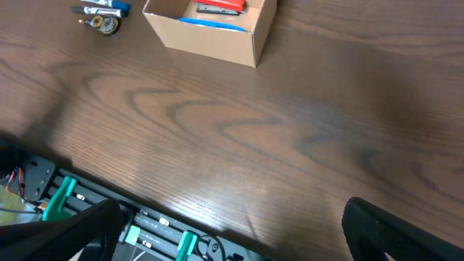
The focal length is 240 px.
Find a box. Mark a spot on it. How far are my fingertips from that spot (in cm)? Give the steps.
Where the fingertips would meet: pixel (229, 215), depth ≈ 9.5 cm
Box: pixel (234, 46), depth ≈ 39.1 cm
Ahead = object depth − fingertip depth = 39.1 − 9.5 = 29.6 cm
Right of the fingertips ≈ 0.8 cm
Down from the fingertips ≈ -17.2 cm
Distance = √(ahead² + right² + down²) = √(29.6² + 0.8² + (-17.2)²) = 34.2 cm
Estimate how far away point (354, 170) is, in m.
0.362
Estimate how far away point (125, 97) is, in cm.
45.7
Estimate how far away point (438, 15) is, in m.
0.413
